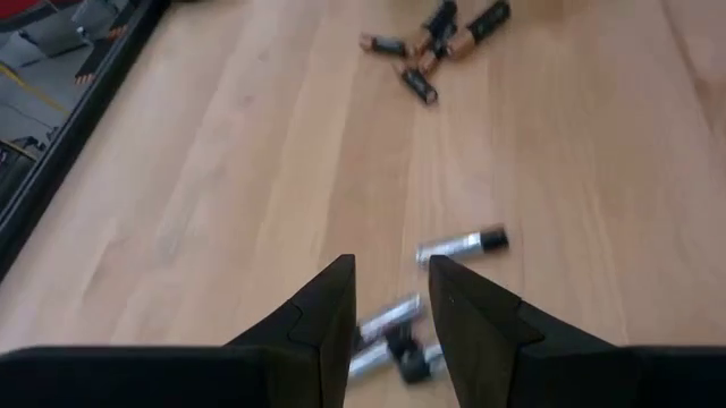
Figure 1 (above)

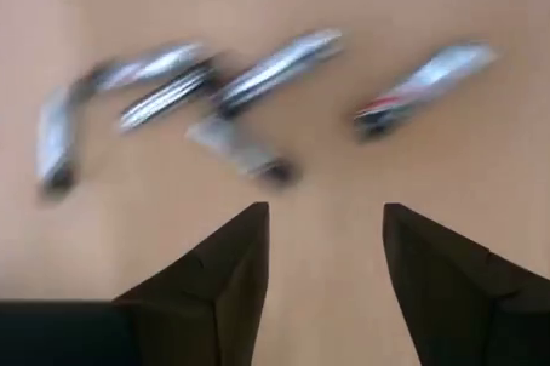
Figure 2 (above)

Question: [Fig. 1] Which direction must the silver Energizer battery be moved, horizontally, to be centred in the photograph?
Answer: left

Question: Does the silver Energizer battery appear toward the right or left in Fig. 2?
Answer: right

